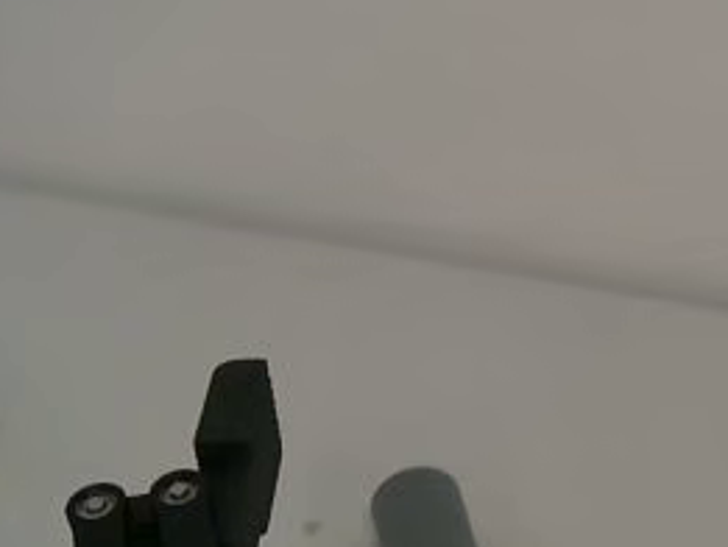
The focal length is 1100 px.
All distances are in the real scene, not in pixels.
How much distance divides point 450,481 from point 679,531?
0.261 ft

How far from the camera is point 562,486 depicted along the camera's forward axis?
0.345 metres

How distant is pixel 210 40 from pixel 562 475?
0.220m

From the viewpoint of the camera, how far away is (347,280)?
1.435 feet

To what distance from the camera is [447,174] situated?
1.448 ft

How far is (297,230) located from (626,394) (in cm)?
16.5

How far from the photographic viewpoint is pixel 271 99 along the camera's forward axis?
44.8 centimetres

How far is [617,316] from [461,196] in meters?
0.080

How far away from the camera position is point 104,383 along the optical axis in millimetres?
387

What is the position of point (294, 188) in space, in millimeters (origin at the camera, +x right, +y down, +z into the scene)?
(-28, -36, 467)

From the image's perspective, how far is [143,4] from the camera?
44.1 centimetres

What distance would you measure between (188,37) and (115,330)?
4.75 inches

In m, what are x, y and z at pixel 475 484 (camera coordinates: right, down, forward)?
(0.036, 0.067, 0.346)

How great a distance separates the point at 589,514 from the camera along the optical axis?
33.6cm

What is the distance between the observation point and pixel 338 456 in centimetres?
35.7

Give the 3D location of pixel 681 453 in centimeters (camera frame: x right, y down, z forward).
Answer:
(10.6, 6.0, 35.8)

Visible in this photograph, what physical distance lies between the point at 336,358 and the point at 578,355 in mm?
89

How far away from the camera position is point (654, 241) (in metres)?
0.429
